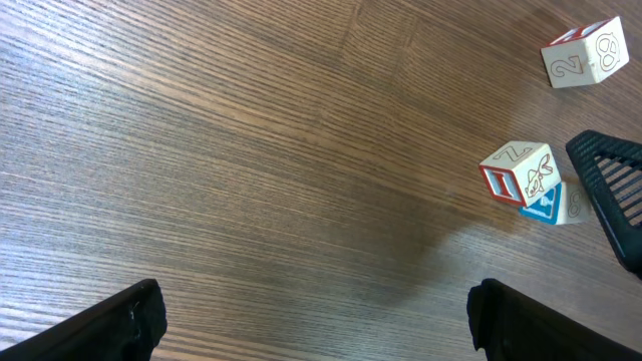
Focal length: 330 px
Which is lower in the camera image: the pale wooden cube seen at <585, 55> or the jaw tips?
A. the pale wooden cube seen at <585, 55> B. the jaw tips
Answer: B.
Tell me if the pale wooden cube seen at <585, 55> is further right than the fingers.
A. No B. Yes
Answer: B.
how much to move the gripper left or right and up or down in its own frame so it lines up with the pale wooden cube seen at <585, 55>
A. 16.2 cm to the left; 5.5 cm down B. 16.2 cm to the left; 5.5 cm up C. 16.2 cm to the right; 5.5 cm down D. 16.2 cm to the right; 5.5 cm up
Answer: D.
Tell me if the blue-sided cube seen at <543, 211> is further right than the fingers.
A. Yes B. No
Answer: A.
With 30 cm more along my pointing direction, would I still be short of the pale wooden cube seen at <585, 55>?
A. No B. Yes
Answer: A.
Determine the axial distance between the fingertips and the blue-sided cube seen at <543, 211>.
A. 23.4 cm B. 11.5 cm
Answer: B.
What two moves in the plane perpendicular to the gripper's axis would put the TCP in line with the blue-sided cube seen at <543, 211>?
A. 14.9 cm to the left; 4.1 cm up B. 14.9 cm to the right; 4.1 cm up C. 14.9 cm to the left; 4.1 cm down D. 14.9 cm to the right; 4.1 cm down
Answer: D.
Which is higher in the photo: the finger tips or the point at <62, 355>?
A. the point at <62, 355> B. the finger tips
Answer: B.
